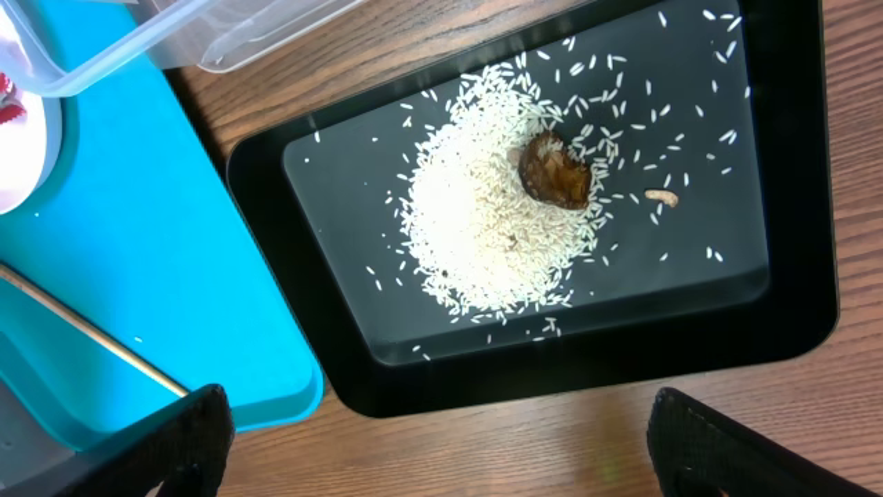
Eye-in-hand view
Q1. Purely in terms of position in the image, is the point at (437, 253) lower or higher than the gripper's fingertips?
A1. higher

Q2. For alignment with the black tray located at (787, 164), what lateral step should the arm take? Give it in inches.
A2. 6.4 in right

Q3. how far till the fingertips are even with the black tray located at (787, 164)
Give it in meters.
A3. 0.135 m

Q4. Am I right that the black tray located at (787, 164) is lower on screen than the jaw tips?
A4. no

